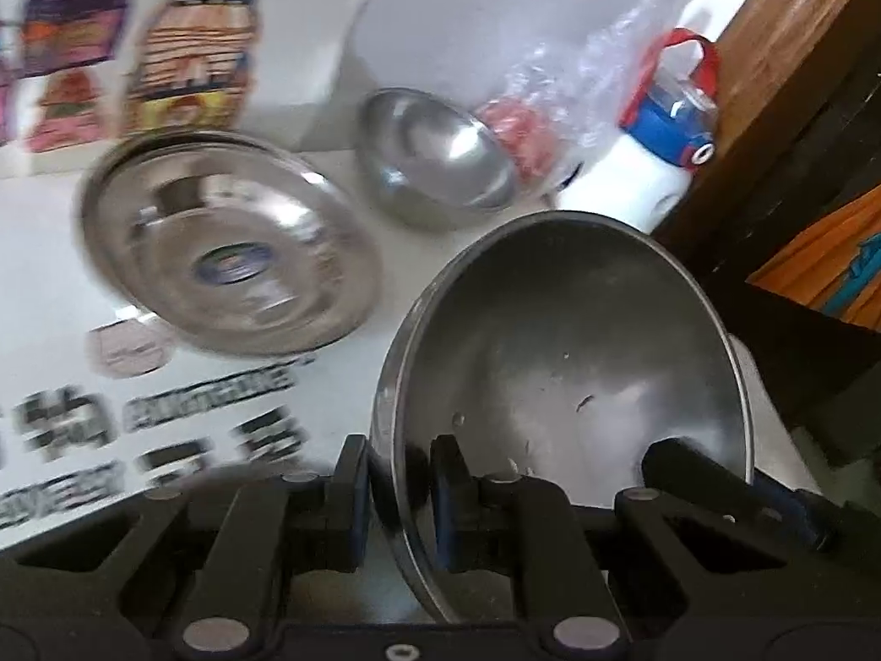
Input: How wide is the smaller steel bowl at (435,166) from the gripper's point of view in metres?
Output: 0.119
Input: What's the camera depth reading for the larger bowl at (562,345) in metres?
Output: 0.197
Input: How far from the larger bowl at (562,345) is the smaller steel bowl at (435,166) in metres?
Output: 0.290
